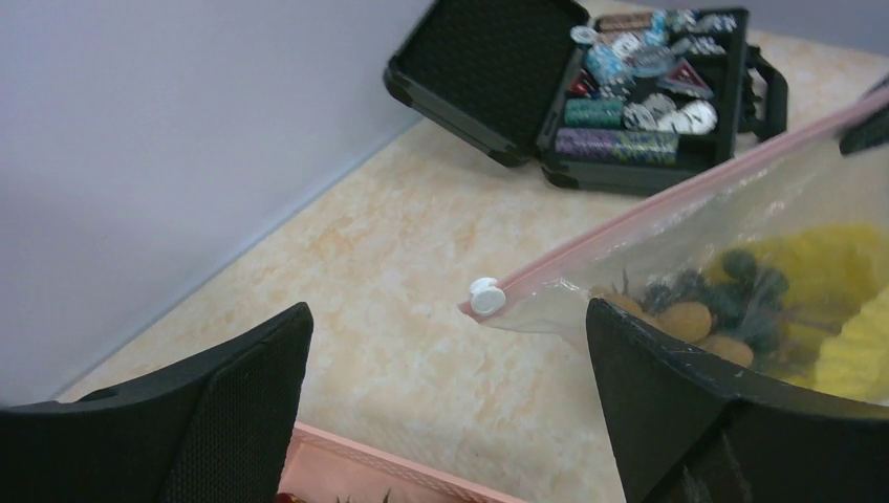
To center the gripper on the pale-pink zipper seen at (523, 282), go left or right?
Right
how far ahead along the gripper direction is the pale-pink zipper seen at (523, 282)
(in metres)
About 0.04 metres
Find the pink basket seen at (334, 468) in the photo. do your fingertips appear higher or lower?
Higher
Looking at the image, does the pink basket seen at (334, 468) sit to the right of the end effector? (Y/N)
N
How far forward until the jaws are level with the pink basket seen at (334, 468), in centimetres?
About 4 centimetres
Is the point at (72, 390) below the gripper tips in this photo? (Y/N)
Y
